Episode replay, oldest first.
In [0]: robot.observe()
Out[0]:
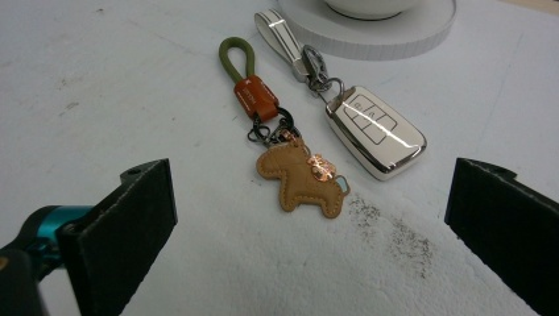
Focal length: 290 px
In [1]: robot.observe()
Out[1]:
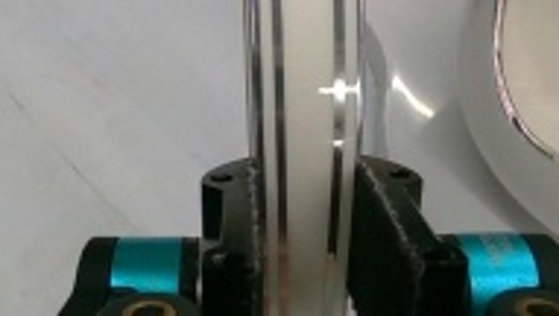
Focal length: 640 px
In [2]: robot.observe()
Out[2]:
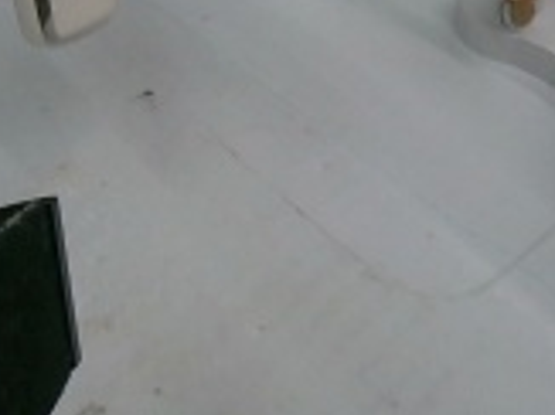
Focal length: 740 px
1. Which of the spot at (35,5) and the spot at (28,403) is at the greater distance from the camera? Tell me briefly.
The spot at (35,5), by depth.
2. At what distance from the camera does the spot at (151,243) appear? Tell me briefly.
Estimated at 273 mm.
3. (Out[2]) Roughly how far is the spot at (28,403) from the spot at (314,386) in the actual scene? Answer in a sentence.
That's roughly 158 mm.
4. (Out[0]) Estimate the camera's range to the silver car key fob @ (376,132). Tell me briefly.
Somewhere near 173 mm.
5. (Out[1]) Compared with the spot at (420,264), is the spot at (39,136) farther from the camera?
yes
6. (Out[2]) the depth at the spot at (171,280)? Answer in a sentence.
Its depth is about 262 mm.
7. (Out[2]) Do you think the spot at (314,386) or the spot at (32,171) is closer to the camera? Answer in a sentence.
The spot at (314,386) is closer.
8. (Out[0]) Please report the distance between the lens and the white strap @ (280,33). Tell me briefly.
238 mm from the camera.
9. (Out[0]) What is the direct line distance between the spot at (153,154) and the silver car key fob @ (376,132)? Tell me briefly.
roughly 142 mm
